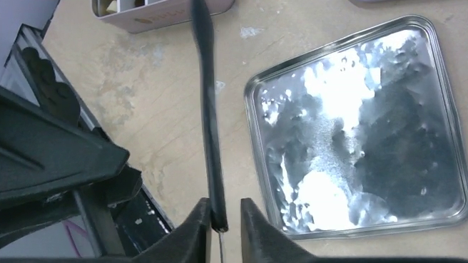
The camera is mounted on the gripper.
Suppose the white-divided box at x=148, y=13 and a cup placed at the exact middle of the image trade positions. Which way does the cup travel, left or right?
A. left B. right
A. left

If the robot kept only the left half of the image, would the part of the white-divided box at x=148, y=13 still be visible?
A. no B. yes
B. yes

